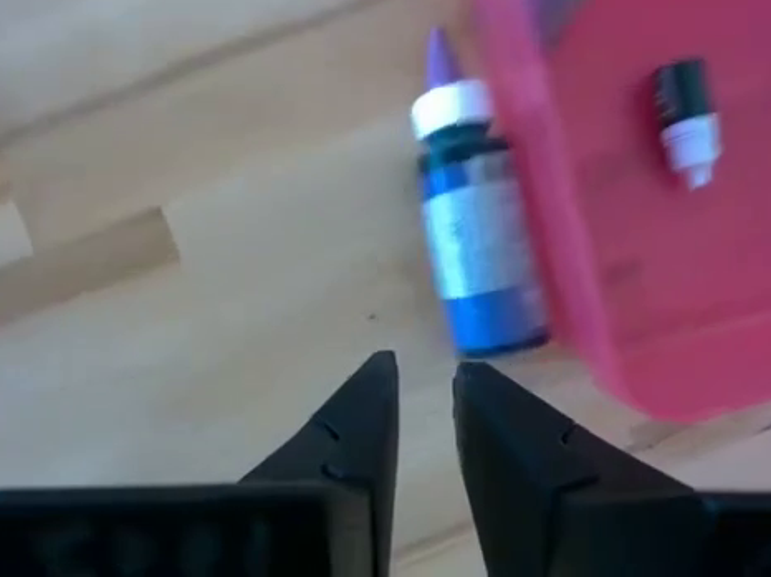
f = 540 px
Input: What does the blue bottle measure across?
(A) 3.6cm
(B) 7.2cm
Output: (A) 3.6cm
Input: The blue bottle, length end to end?
(A) 6.9cm
(B) 26.4cm
(C) 13.5cm
(D) 51.4cm
Output: (C) 13.5cm
